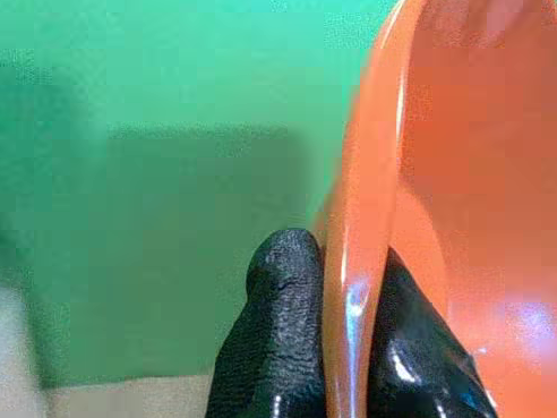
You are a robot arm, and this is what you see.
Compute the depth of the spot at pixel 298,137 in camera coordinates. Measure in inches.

roughly 11.4 inches

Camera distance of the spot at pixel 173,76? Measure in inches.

roughly 10.3 inches

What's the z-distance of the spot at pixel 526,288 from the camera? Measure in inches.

roughly 7.2 inches

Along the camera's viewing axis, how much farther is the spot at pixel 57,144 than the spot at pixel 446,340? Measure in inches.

roughly 8.0 inches

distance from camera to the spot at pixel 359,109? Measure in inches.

roughly 2.5 inches

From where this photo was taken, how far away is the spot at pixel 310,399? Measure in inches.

roughly 2.3 inches

